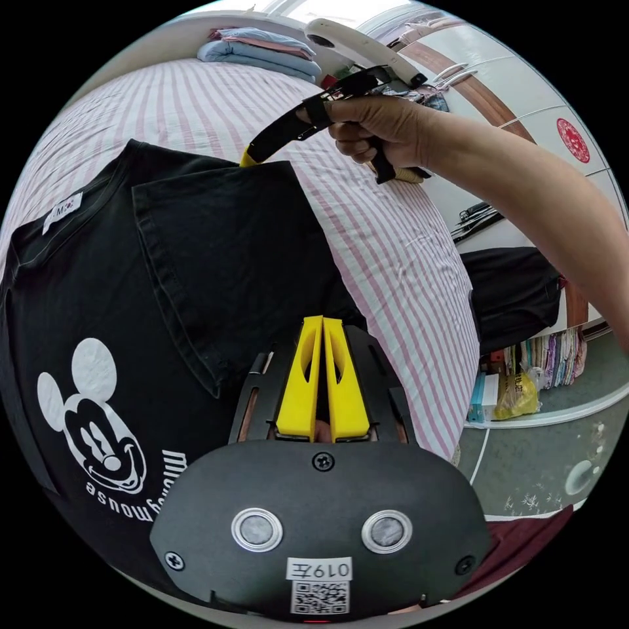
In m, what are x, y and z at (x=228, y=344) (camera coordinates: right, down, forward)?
(-0.084, 0.024, 0.164)

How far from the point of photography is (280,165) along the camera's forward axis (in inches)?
9.39

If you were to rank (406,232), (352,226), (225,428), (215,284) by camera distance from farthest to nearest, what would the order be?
(406,232) → (352,226) → (215,284) → (225,428)

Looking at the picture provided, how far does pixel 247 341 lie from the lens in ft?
0.569

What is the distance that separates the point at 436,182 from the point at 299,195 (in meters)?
1.623

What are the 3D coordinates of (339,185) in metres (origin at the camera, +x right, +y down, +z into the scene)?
(0.046, -0.279, 0.327)

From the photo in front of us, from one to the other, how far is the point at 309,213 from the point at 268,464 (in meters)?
0.289

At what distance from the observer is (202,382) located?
143 millimetres

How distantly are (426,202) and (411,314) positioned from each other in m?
0.596

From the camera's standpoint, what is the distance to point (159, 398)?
11.9 centimetres

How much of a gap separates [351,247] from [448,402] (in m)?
0.448

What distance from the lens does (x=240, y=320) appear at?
0.572 ft

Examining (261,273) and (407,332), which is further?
(407,332)

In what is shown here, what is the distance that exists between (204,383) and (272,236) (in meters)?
0.180

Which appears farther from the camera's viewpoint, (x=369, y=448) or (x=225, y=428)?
(x=225, y=428)

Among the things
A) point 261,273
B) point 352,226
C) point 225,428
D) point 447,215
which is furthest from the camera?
point 447,215

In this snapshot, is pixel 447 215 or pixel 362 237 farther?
pixel 447 215

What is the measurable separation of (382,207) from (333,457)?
502 mm

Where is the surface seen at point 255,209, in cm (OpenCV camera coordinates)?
(-8.0, -14.3, 20.9)

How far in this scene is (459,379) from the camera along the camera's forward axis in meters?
0.439

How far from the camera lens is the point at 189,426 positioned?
12.6cm

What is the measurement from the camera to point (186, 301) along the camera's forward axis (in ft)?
0.493

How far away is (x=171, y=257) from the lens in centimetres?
14.7
